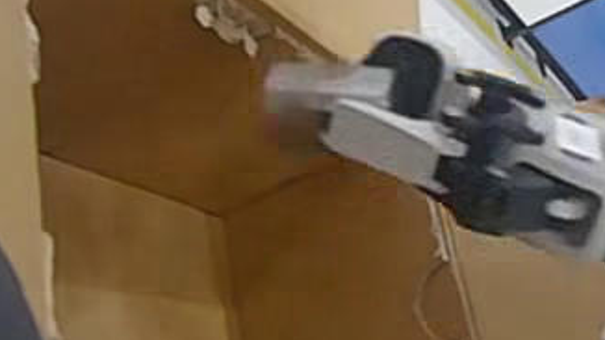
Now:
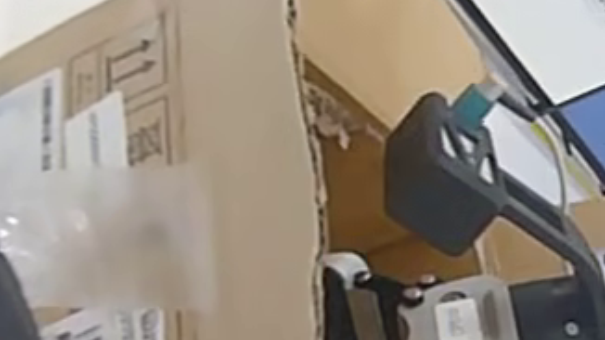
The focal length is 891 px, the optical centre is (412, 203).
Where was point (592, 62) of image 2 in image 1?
out of view
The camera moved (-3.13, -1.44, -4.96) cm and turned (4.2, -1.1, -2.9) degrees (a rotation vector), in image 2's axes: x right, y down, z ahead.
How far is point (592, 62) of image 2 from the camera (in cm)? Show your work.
In image 1: out of view, so can't triangulate
Depth: about 403.3 cm
